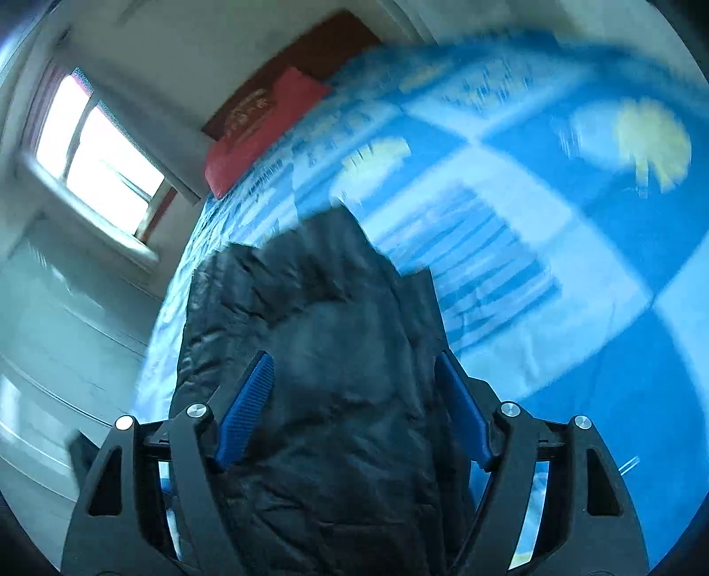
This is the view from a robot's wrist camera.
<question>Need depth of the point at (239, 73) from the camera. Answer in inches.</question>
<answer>46.0 inches</answer>
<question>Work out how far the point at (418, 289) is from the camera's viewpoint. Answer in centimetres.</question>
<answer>19.0 centimetres</answer>
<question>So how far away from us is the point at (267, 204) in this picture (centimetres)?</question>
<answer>57.0 centimetres</answer>
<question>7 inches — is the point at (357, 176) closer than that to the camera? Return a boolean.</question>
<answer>false</answer>
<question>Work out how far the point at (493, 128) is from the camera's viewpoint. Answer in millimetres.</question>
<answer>234 millimetres</answer>
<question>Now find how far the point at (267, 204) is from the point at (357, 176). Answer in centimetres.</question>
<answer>28.7 centimetres</answer>
